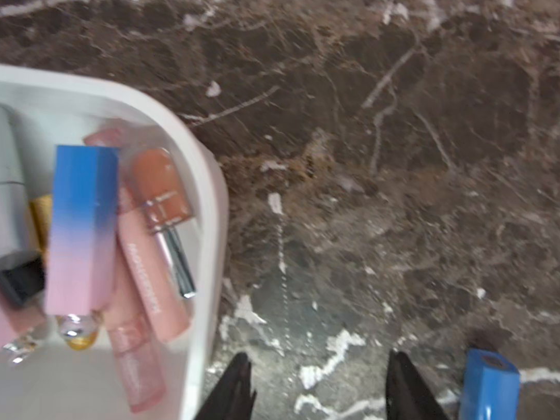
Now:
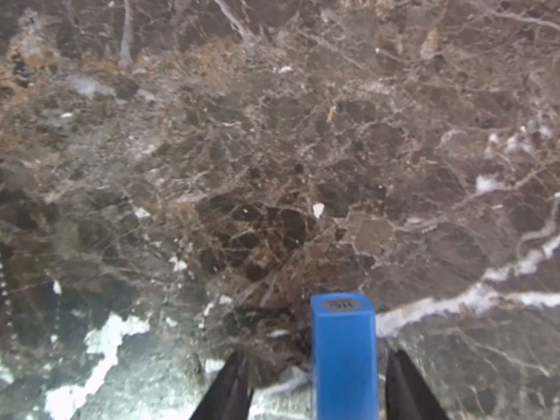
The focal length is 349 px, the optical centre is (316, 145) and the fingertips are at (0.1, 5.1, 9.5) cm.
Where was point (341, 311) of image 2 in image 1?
[495, 367]
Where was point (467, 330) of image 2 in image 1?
out of view
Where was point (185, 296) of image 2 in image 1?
[389, 329]
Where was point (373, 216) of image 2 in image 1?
[517, 305]
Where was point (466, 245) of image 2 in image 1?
out of view
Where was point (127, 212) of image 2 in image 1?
[361, 268]
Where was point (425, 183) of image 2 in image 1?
[557, 291]
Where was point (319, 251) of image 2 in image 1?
[477, 320]
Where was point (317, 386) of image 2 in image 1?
[468, 409]
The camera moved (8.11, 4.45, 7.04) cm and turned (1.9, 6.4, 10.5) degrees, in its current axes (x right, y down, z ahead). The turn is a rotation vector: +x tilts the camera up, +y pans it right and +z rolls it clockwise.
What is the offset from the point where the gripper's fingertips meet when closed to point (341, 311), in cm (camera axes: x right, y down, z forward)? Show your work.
Same point in image 1: (495, 367)
Lens distortion: small
Without the rotation = (495, 367) rotated by (-1.9, -6.4, -10.5) degrees = (488, 339)
Parallax in x = 488 - 341 = 147 px
Pixels from centre = 488 - 316 = 172 px
Depth = (focal length × move right - pixels from centre × move ahead) / parallax = (349 × 8.11 - 172 × 7.04) / 147 = (2830.39 - 1210.88) / 147 = 1619.51 / 147 = 11.0 cm
Right of the camera ≈ 0.8 cm
Down from the camera ≈ 4.9 cm
From the fingertips = (right, down, depth) - fingertips = (0.8, 4.9, 11.0) - (0.1, 5.1, 9.5) = (0.7, -0.2, 1.5) cm
Between the fingers? maybe
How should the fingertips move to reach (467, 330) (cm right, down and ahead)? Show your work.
Same point in image 1: out of view, so can't triangulate
Estimated depth ≈ 13.1 cm
Right of the camera ≈ 5.7 cm
Down from the camera ≈ 6.5 cm
From the fingertips = (right, down, depth) - fingertips = (5.7, 6.5, 13.1) - (0.1, 5.1, 9.5) = (5.6, 1.4, 3.6) cm
Between the fingers? no
